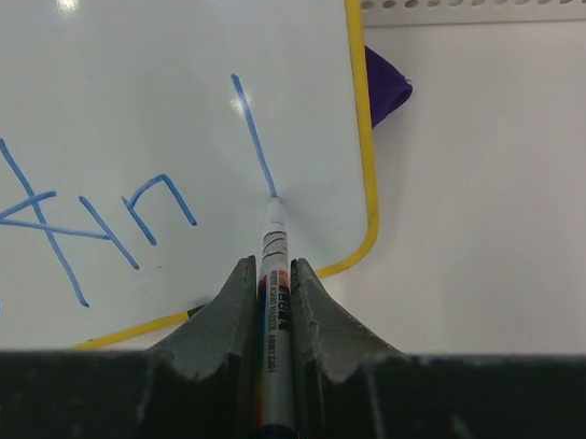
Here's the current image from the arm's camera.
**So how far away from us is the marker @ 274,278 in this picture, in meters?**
0.130 meters.

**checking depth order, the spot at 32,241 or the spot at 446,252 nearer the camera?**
The spot at 32,241.

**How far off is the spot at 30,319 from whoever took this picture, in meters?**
0.211 meters.

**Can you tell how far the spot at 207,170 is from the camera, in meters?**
0.195 meters.

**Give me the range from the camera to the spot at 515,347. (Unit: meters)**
0.255 meters.

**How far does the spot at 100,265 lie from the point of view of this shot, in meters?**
0.206 meters.

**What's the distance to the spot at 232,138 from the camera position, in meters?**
0.190 meters.

